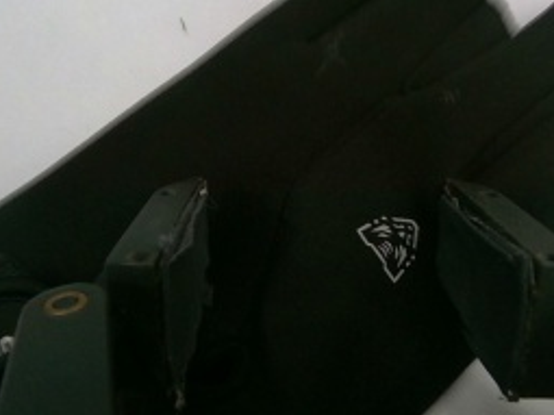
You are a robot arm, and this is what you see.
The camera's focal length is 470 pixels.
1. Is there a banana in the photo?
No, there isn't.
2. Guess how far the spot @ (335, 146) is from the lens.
11.2 cm
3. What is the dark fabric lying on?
A pale surface.
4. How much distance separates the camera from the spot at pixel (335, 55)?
12.2 cm
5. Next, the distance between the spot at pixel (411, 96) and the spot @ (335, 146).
2.4 cm
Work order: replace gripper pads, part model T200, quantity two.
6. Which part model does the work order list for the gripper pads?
Model T200.
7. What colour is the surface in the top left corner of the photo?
It is a pale greyish white.
